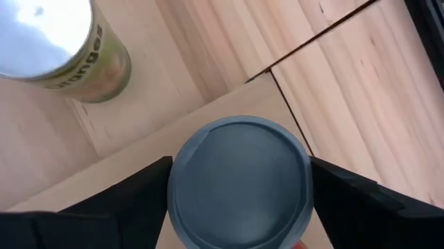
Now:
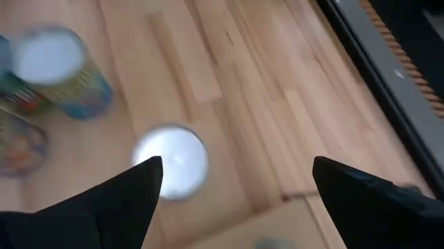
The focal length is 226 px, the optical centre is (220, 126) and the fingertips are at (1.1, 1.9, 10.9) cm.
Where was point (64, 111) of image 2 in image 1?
out of view
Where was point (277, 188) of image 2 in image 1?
[241, 75]
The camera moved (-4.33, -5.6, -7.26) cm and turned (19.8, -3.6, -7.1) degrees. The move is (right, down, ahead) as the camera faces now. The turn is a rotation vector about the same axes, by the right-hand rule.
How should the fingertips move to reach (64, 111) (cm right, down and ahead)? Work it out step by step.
Same point in image 1: out of view, so can't triangulate
Depth ≈ 27.4 cm
Right of the camera ≈ -19.1 cm
Down from the camera ≈ -1.8 cm
Offset = (right, down, depth) − fingertips = (-19.1, -1.8, 27.4) − (1.1, 1.9, 10.9) = (-20.2, -3.7, 16.5) cm
Between the fingers? no
